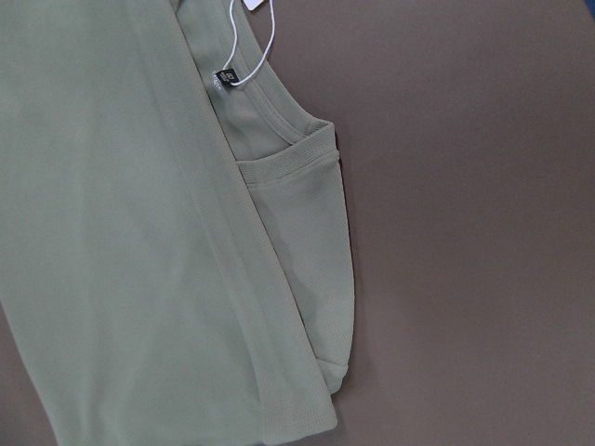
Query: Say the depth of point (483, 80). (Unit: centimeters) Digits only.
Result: 27.6
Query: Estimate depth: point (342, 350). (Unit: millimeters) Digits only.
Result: 307
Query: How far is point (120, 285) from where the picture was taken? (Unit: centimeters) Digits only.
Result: 37.6
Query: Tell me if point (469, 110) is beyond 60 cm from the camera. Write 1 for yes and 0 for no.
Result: 0
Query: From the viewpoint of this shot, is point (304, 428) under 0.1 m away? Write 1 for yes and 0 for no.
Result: 0
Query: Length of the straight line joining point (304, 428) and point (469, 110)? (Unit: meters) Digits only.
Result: 0.253
